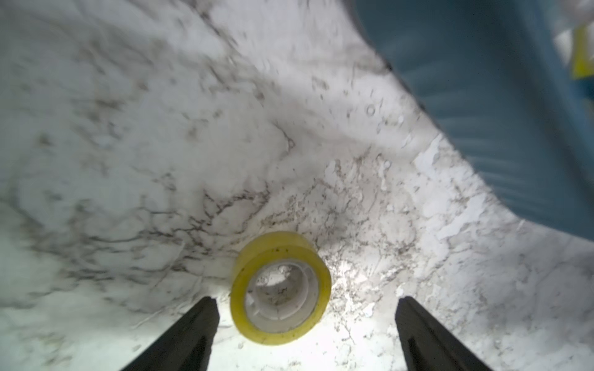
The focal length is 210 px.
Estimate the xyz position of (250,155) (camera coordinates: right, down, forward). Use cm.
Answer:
(-2.5, -1.5, 9.7)

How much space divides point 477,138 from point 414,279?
9.0 cm

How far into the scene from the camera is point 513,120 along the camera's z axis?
0.253 ft

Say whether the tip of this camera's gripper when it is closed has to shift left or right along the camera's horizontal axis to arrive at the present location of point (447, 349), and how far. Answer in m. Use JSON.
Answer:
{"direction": "right", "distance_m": 0.044}

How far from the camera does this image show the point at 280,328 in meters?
0.10

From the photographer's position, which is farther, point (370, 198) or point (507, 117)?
point (370, 198)

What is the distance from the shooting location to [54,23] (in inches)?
2.80

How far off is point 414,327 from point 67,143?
14.5 centimetres

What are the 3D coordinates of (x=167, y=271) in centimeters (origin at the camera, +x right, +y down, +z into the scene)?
(-6.2, 3.6, 9.5)

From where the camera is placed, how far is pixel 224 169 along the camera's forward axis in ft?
0.31

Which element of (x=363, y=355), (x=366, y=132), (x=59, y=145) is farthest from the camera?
(x=363, y=355)

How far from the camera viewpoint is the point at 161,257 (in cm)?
9.3

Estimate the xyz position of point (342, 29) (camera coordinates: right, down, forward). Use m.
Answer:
(0.018, -0.072, 0.099)

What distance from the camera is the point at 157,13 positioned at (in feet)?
0.26

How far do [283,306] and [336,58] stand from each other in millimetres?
120

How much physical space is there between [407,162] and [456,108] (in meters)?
0.04

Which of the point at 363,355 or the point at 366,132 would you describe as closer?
the point at 366,132

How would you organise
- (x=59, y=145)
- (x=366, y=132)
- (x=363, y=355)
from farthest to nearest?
(x=363, y=355), (x=366, y=132), (x=59, y=145)

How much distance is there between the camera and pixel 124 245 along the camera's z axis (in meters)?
0.09

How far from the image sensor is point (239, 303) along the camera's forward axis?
0.293ft

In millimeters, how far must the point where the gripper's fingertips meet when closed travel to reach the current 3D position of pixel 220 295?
43

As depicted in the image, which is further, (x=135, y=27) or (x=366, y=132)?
(x=366, y=132)

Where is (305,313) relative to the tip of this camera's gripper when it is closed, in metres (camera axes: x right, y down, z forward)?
(0.001, 0.008, 0.008)

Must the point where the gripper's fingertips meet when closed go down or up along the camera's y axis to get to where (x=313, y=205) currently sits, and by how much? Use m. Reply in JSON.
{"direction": "up", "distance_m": 0.042}

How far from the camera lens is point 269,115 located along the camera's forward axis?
0.316 feet

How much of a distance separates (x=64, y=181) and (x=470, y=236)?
0.739ft

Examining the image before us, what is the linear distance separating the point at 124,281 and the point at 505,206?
0.745 feet
